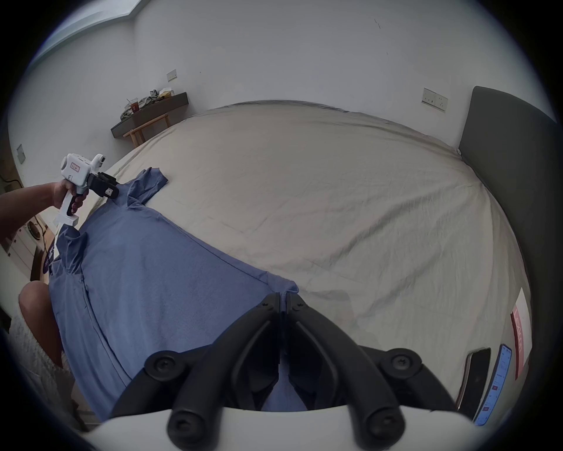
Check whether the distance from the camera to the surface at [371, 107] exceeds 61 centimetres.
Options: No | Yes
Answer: Yes
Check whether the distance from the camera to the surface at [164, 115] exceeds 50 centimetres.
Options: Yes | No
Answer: Yes
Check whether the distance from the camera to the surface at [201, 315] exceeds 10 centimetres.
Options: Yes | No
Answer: Yes
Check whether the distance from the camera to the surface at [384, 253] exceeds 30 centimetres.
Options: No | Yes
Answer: No
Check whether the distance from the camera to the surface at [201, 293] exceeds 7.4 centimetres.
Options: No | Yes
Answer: Yes
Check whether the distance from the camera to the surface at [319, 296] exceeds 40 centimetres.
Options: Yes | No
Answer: No
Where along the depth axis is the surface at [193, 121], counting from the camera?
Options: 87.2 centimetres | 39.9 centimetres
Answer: 87.2 centimetres
